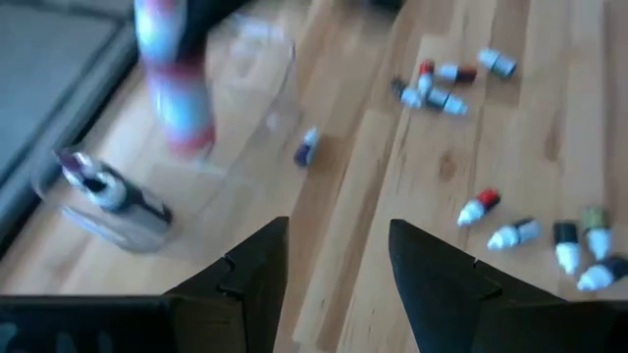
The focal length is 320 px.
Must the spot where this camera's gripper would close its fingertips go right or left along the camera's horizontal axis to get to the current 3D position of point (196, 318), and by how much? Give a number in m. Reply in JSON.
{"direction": "left", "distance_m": 0.024}

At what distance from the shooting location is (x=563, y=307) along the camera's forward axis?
44mm

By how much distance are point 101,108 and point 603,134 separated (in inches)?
25.54

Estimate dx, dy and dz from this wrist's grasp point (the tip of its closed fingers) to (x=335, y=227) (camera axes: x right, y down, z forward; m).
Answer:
(0.010, 0.034, 0.238)

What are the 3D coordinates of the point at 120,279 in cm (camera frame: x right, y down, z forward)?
(-22.0, 11.3, 35.3)

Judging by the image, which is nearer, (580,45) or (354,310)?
(354,310)

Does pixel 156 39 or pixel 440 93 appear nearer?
pixel 156 39

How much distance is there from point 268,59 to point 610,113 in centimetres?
43.5

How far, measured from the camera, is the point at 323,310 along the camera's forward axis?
314mm

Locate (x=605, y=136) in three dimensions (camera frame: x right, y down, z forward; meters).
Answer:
(0.325, -0.047, 0.353)

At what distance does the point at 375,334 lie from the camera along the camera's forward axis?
29.9 centimetres

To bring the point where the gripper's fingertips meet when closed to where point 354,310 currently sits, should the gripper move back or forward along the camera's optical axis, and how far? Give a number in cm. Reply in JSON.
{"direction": "forward", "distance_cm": 20.1}

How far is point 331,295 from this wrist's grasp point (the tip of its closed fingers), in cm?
23.1

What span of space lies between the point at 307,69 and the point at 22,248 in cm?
42.8

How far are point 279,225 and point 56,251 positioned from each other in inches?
16.45

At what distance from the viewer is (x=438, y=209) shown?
342mm

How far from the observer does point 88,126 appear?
0.449m

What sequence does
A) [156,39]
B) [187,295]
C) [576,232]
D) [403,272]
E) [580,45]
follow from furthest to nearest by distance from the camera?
[580,45] → [576,232] → [156,39] → [403,272] → [187,295]

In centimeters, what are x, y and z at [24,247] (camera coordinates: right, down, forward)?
(-35.8, 8.4, 38.6)

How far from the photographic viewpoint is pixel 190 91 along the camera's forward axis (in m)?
0.202

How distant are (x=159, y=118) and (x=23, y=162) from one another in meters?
0.194

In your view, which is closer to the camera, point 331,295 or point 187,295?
point 187,295

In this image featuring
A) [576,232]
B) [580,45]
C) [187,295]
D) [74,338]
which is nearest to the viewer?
[74,338]

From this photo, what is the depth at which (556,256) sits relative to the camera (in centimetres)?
30.8

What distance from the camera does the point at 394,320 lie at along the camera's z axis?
0.992 ft

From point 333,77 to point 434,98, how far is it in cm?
13.6

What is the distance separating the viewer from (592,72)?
0.390 metres
